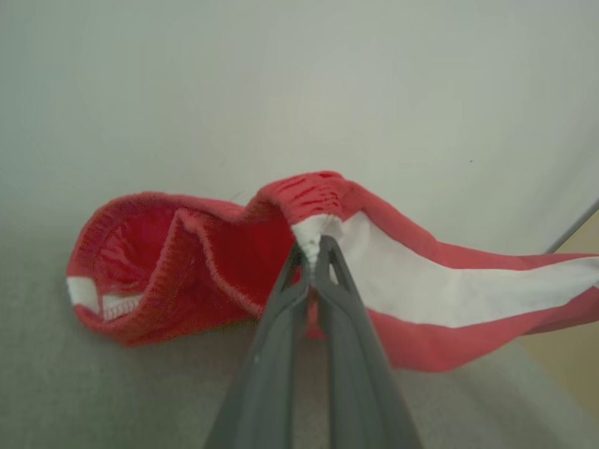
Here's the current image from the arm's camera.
Which is closer to the camera if you compare point 183,34 and point 518,79?
Answer:
point 183,34
Which is closer to the camera if you compare point 17,125 and point 267,14?
Answer:
point 17,125
Which is closer to the camera if you compare point 171,22 and point 196,131?
Answer:
point 171,22
I'd like to know the distance between point 196,131 and point 183,34. Measure in centimetres.
Answer:
approximately 8 centimeters
Report the depth value at point 425,65. Measure in centimetres.
Answer:
approximately 39 centimeters
